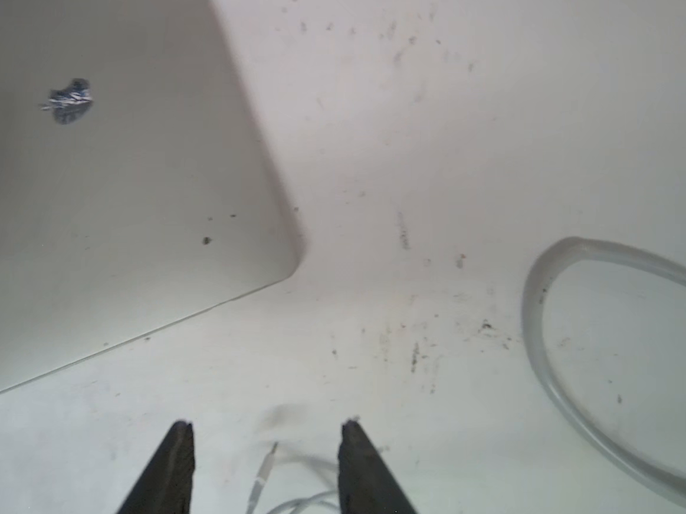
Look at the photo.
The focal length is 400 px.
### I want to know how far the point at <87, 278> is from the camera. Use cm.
roughly 20.9 cm

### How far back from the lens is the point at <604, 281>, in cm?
roughly 24.8 cm

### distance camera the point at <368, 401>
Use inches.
roughly 8.9 in

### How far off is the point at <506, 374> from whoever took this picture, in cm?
roughly 23.6 cm

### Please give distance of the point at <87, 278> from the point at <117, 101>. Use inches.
roughly 4.3 in

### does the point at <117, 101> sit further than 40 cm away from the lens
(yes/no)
no

